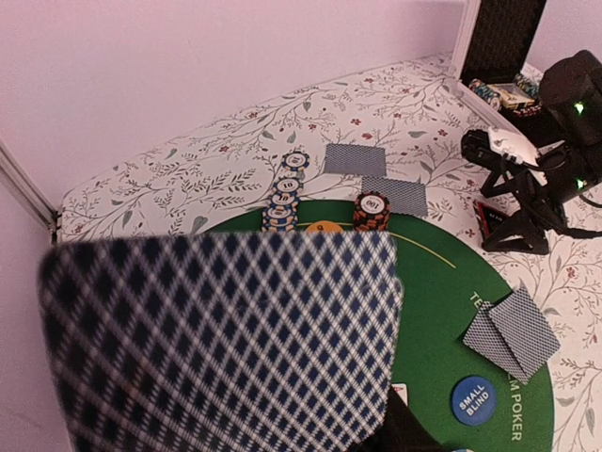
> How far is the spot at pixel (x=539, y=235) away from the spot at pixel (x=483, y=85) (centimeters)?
Estimated: 35.7 centimeters.
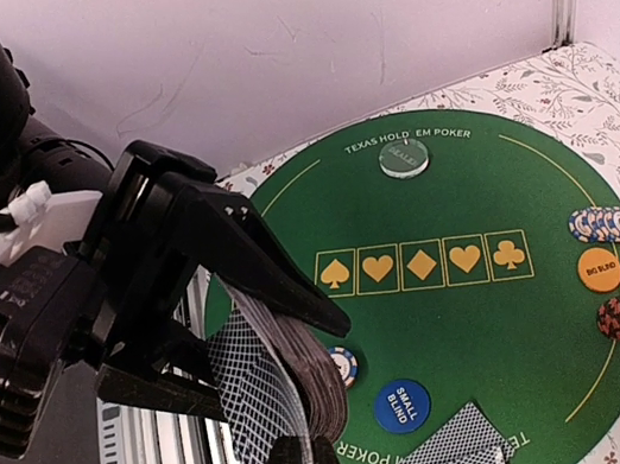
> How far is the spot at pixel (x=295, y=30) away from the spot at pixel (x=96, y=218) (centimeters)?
Estimated: 45.7 centimeters.
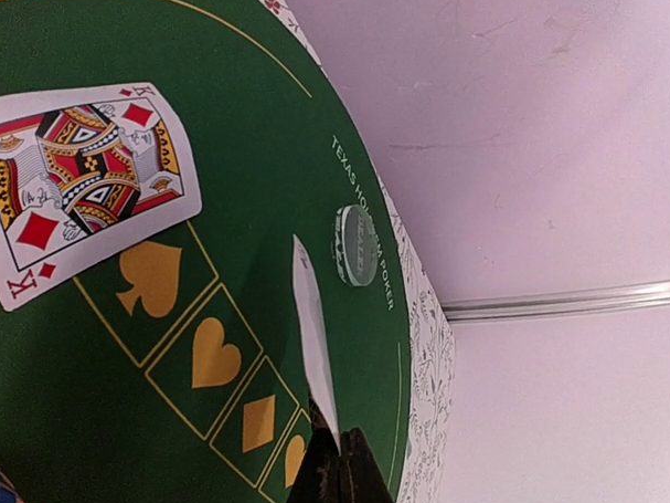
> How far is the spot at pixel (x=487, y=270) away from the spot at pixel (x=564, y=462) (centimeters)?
Estimated: 32.7 centimeters.
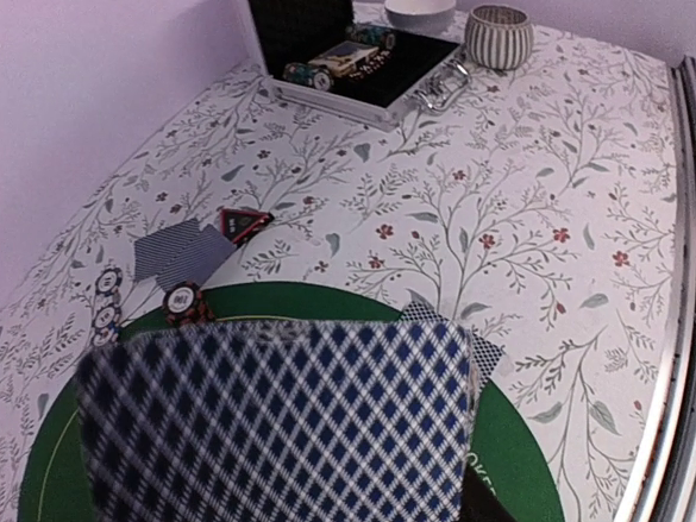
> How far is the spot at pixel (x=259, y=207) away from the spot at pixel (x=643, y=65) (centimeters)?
Estimated: 63.3 centimeters.
